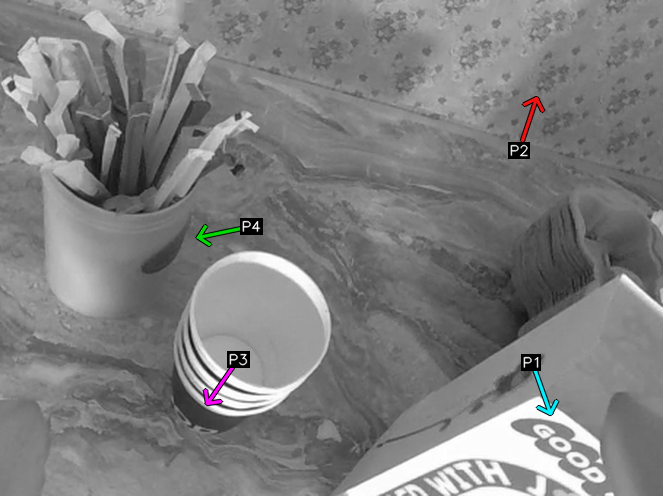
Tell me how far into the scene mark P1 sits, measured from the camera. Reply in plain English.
Roughly 10.2 inches.
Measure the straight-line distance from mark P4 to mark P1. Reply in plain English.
It's about 14.6 inches.
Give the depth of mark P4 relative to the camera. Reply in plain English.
It's 21.4 inches away.
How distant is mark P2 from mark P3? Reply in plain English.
The distance is about 24.4 inches.
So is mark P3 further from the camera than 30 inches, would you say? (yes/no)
No
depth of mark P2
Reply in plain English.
It's 30.4 inches away.
